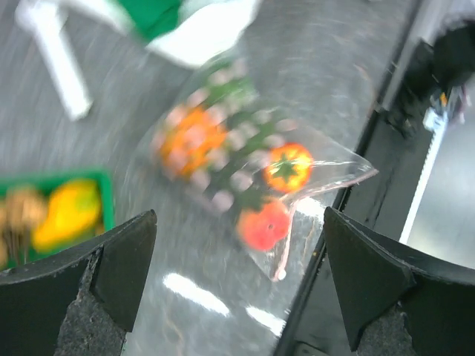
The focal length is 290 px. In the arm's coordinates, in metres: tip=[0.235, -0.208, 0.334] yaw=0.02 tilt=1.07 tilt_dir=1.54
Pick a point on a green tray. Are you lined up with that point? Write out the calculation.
Green tray: at (47, 182)
Going straight down, the gripper lands at: (221, 229)
Gap right in the picture ≈ -0.235 m
Gap up in the picture ≈ 0.062 m
Picture right, in the arm's axes = (cos(yaw), sin(yaw)) = (cos(0.02), sin(0.02)) = (1.000, 0.020)
Picture up, in the arm's axes = (-sin(yaw), cos(yaw)) = (-0.020, 1.000)
Move = gap right × picture right + gap up × picture up = -0.235 × (1.000, 0.020) + 0.062 × (-0.020, 1.000) = (-0.236, 0.057) m
Target = tip + move = (0.235, -0.208) + (-0.236, 0.057) = (-0.001, -0.151) m
Distance to move = √((-0.236)² + 0.057²) = 0.243 m
Lined up (within 0.02 m)? 0.243 ≥ 0.02, so no
